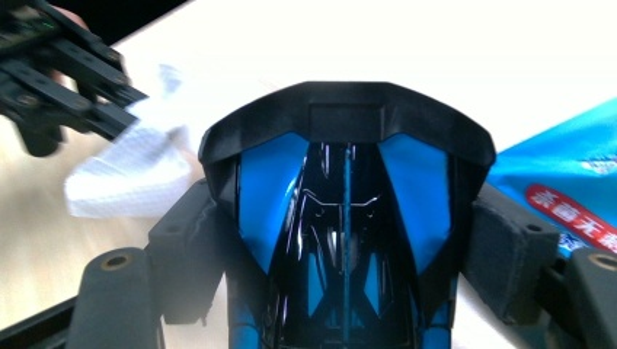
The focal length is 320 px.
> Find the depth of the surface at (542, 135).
Approximately 13.5 cm
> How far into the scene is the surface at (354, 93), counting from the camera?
Approximately 6.5 cm
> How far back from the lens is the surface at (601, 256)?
Approximately 6.1 cm
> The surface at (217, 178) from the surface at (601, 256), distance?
Approximately 8.0 cm
